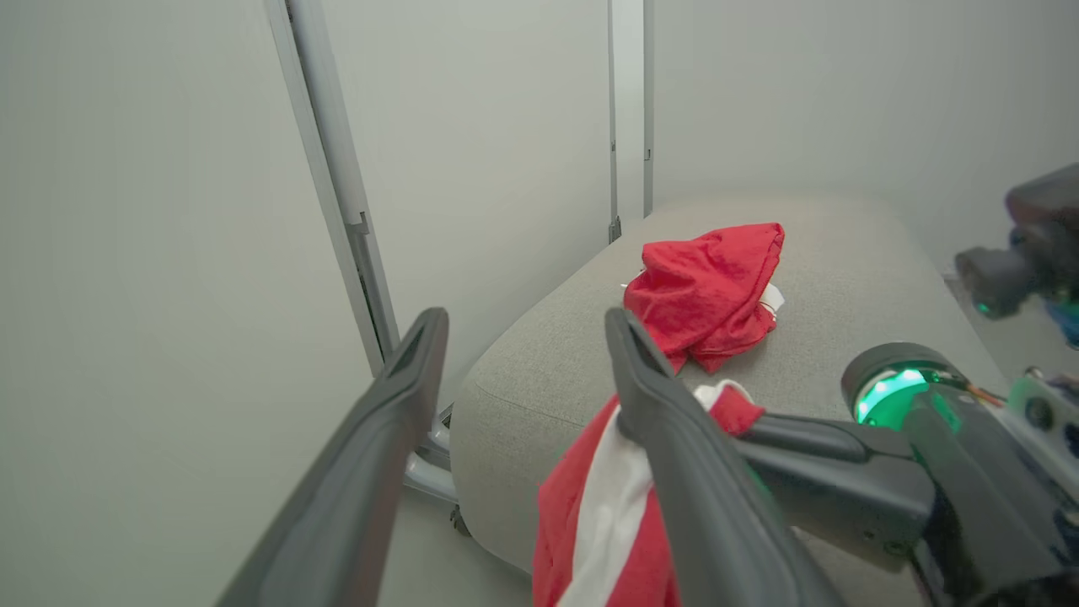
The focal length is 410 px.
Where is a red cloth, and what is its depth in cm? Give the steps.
Position in the image: (698, 287)
Edge pixels: (697, 238), (722, 362)
Size in the image = √((722 − 697)² + (362 − 238)²) = 126 px
Actual size ≈ 13.1 cm
Distance from the camera = focal length × actual size ÷ size in the image = 410 × 13.1 ÷ 126 = 42.6 cm
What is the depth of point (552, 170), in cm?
109.5
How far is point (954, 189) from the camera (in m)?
1.029
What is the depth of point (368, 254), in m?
0.632
